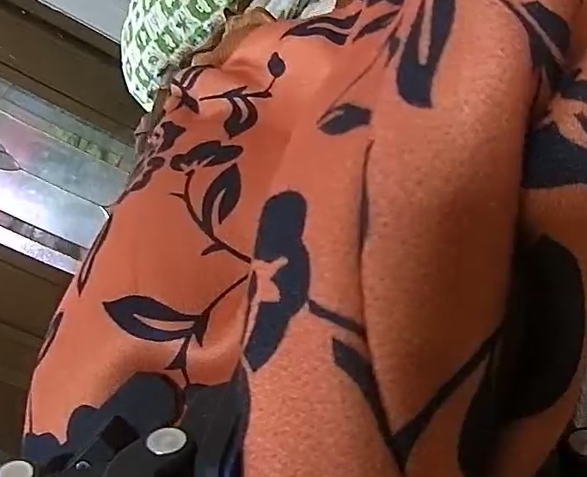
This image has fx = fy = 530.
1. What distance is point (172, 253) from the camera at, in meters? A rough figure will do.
About 0.18 meters
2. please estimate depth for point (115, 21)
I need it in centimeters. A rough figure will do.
About 127 centimeters
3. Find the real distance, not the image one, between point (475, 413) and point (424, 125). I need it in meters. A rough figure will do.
About 0.04 meters
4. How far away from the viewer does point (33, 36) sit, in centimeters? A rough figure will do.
About 115 centimeters
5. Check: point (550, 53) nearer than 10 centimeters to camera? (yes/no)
Yes
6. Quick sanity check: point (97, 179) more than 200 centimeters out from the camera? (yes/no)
No
